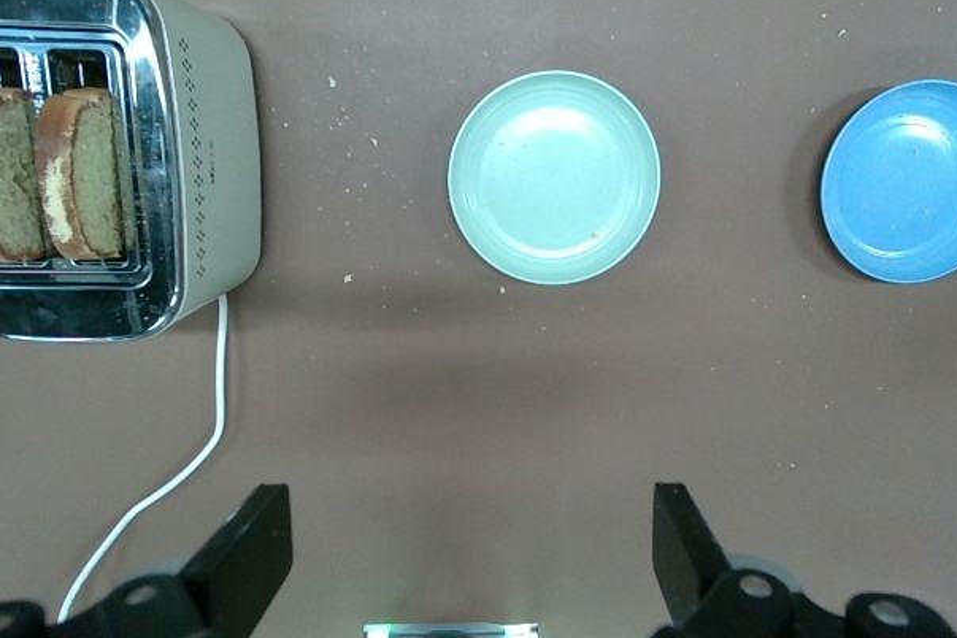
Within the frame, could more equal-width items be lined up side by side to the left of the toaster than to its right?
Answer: no
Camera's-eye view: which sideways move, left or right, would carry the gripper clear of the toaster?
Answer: right
